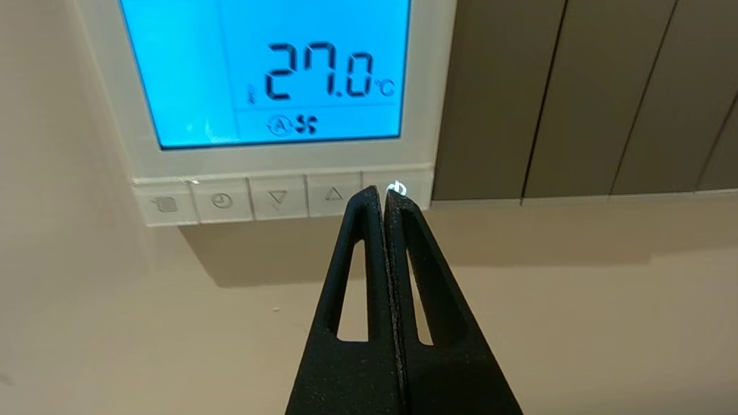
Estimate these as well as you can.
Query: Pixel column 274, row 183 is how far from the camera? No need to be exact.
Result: About 13 cm.
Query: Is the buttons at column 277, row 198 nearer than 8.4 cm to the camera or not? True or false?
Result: False.
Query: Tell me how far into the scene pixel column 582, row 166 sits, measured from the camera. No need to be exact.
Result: Around 14 cm.
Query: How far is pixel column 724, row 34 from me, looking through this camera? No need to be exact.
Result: Approximately 13 cm.
